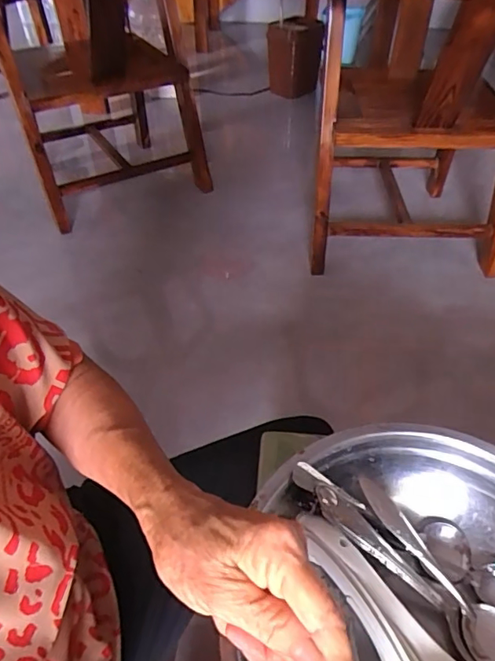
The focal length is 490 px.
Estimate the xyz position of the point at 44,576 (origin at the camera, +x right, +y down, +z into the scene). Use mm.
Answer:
(-127, 153, 316)

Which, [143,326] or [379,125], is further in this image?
[143,326]

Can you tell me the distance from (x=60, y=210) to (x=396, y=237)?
0.99 m

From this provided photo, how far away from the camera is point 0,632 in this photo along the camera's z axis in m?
0.29

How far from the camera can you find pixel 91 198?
1759 mm

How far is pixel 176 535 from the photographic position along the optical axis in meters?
0.26

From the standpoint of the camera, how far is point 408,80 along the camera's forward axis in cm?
132.4

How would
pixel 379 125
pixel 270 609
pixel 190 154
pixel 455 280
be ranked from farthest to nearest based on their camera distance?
pixel 190 154 > pixel 455 280 > pixel 379 125 > pixel 270 609

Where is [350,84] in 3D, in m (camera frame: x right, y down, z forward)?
(0.305, -0.729, 1.402)

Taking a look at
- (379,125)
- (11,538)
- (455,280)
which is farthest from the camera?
(455,280)

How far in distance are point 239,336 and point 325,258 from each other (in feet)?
1.09

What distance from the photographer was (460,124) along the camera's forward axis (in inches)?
46.69

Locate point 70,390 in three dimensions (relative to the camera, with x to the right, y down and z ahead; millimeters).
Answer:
(-132, 44, 369)

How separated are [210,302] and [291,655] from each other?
1142 millimetres

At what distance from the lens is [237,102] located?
2401 mm

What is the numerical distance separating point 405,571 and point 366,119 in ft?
3.59

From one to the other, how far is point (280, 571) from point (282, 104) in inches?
94.96

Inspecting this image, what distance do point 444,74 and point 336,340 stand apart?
706 millimetres

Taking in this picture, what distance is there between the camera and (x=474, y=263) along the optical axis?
1309mm

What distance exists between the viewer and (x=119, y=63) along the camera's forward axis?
1297 millimetres

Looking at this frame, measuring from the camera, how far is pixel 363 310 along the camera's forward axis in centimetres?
130.7

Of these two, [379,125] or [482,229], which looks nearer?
[379,125]

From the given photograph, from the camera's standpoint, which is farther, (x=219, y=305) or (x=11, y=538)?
(x=219, y=305)
